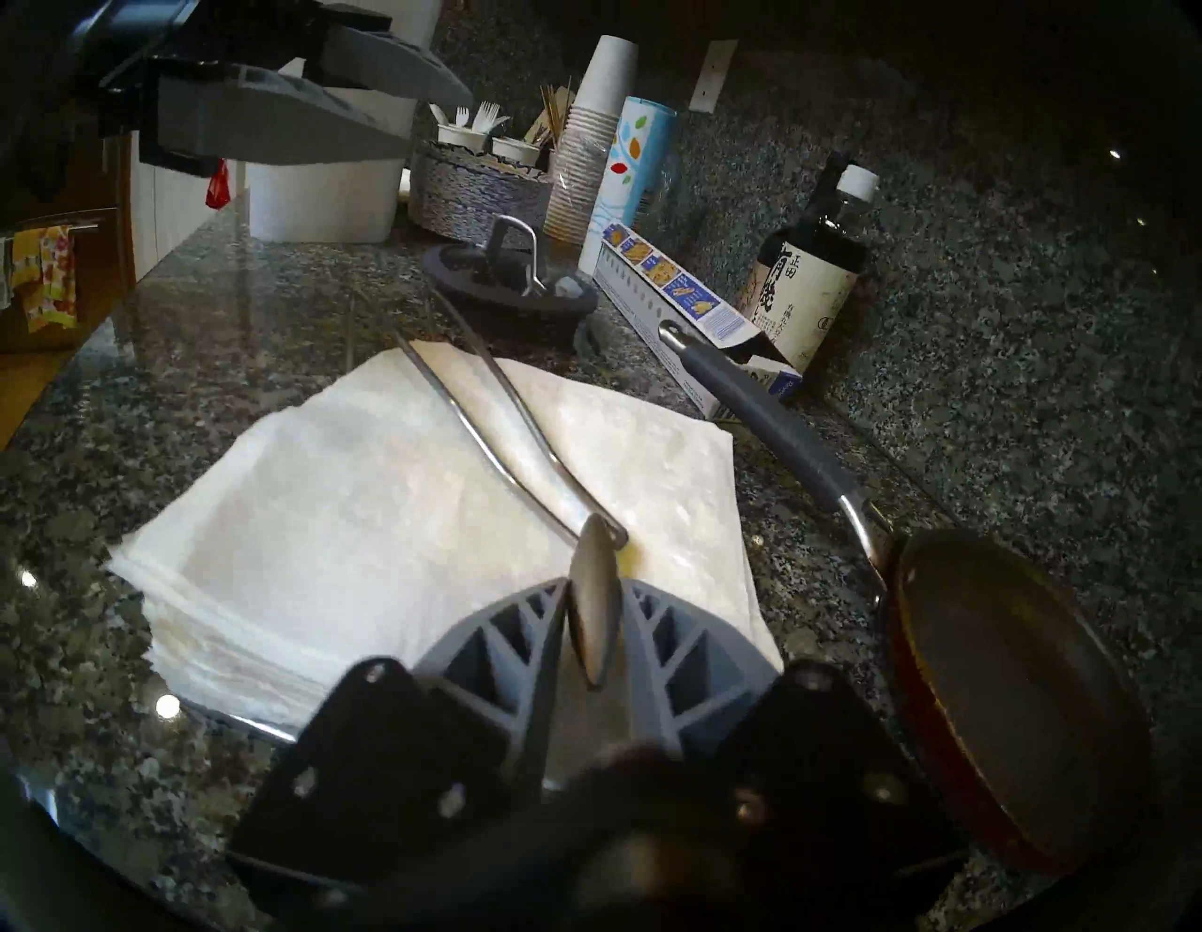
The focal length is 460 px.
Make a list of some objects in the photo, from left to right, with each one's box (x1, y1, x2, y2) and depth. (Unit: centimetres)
white paper towel stack: [110, 343, 781, 727]; 12.2 cm
white plastic container: [247, 0, 440, 243]; 41.7 cm
gray woven basket: [408, 141, 551, 243]; 48.7 cm
black pot lid: [423, 215, 598, 317]; 40.2 cm
white plastic container: [438, 125, 487, 154]; 75.2 cm
white plastic fork: [471, 102, 499, 133]; 84.9 cm
white plastic container: [492, 137, 541, 166]; 77.1 cm
paper cup stack: [543, 35, 638, 245]; 63.1 cm
dark sauce bottle: [740, 153, 877, 372]; 35.4 cm

